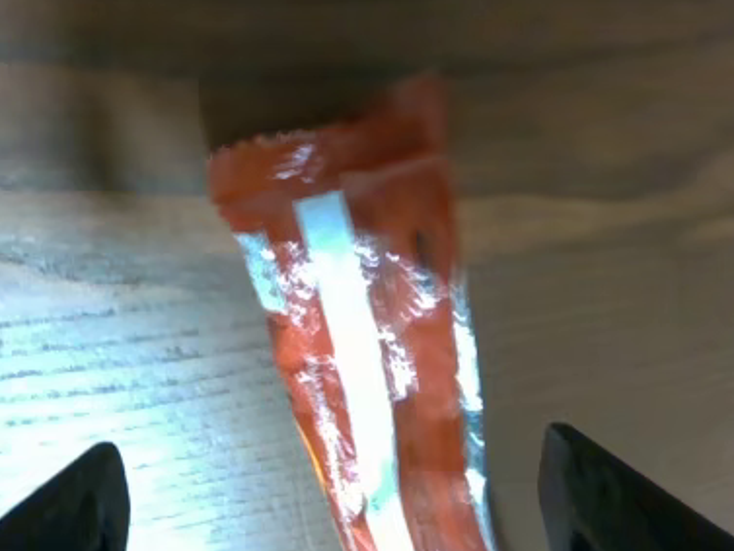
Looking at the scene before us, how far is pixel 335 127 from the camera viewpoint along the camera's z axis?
0.142 meters

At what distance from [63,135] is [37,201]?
0.015m

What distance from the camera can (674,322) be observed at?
0.200 metres

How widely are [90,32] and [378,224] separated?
0.071m

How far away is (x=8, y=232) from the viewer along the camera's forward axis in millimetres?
126

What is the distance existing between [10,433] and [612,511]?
4.96 inches

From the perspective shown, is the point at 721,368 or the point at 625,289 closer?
the point at 625,289

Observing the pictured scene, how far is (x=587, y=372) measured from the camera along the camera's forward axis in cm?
19.3

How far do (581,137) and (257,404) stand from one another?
10.9 cm

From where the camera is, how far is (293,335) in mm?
141

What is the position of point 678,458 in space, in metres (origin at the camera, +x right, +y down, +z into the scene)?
(0.103, 0.061, 0.219)

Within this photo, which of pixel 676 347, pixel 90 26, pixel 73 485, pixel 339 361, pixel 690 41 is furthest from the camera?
pixel 676 347

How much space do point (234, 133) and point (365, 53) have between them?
0.115 feet

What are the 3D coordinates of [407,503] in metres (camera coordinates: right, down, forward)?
(0.010, 0.060, 0.169)

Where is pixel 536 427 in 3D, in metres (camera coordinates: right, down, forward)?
(0.050, 0.045, 0.193)

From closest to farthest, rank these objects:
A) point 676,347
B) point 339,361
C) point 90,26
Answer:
1. point 90,26
2. point 339,361
3. point 676,347

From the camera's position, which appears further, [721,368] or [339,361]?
[721,368]

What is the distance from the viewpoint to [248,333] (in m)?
0.152

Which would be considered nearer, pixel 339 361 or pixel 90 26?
pixel 90 26

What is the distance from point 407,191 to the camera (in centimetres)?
13.9

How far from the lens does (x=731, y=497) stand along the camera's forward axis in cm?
23.4

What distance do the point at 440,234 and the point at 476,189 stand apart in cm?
2.3

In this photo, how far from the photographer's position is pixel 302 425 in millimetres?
154
